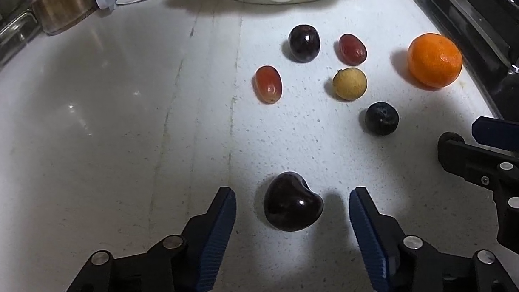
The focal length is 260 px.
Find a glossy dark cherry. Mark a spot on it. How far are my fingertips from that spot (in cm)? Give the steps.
Where the fingertips would meet: at (291, 193), depth ≈ 13.1 cm
Glossy dark cherry: at (293, 208), depth ≈ 11.5 cm
Forward = object depth - fingertip depth = 11.5 - 13.1 = -1.6 cm
Right of the fingertips ≈ 0.1 cm
Down from the fingertips ≈ 0.3 cm
Straight-line distance = √(forward² + right² + down²) = √((-1.6)² + 0.1² + 0.3²) = 1.6 cm
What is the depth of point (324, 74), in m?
0.193
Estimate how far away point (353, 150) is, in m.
0.156
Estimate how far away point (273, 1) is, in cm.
22.9
